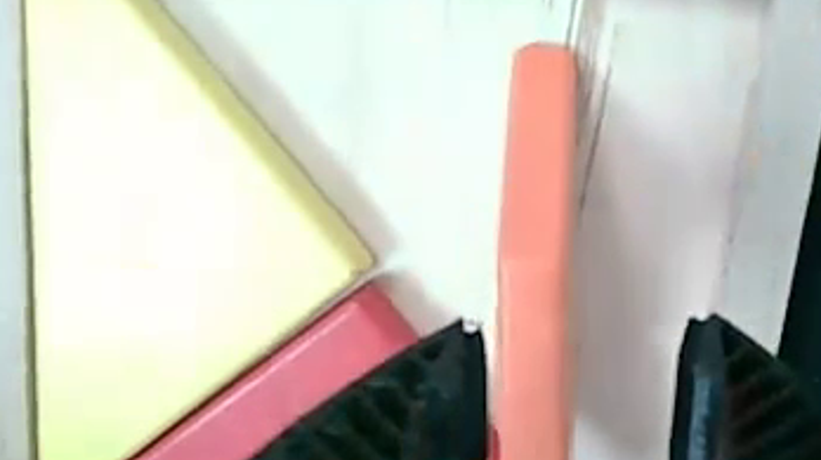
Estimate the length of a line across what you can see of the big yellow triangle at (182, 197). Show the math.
True size ~ 4.3 cm
Edge pixels: (26, 203), (319, 193)
Apparent size = sqrt((319 - 26)**2 + (203 - 193)**2) = 293 px
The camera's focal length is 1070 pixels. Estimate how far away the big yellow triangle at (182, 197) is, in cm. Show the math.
Distance from the camera = focal length * true size / apparent size = 1070 * 4.3 / 293 = 15.7 cm
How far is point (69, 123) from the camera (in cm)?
15.6
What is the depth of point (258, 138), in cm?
15.6
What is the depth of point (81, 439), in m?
0.17
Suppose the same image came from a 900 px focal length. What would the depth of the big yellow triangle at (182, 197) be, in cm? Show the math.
Distance from the camera = focal length * true size / apparent size = 900 * 4.3 / 293 = 13.2 cm
